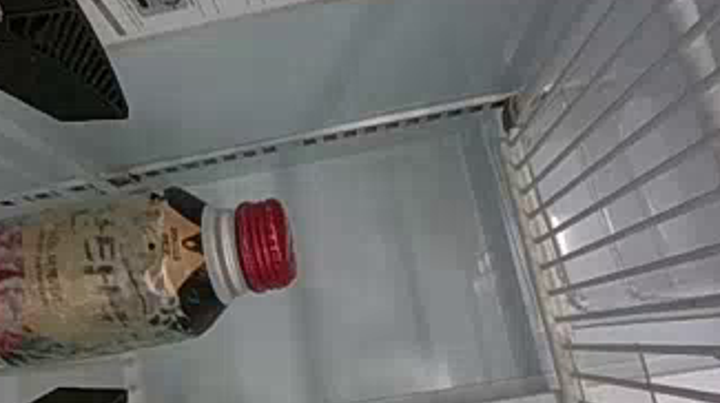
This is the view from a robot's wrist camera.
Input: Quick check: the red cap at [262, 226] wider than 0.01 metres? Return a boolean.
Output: true
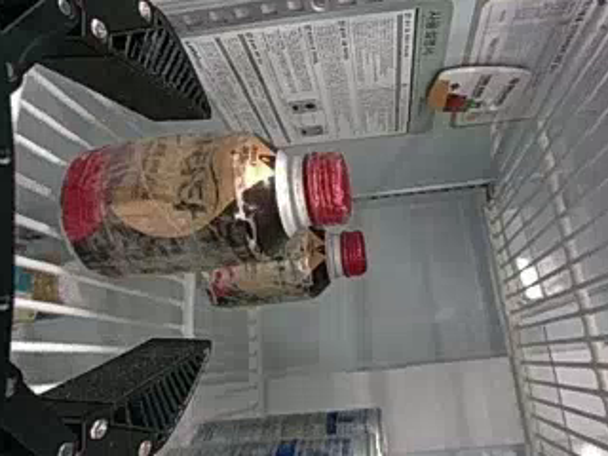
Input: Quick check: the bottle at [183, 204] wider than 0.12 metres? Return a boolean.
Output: false
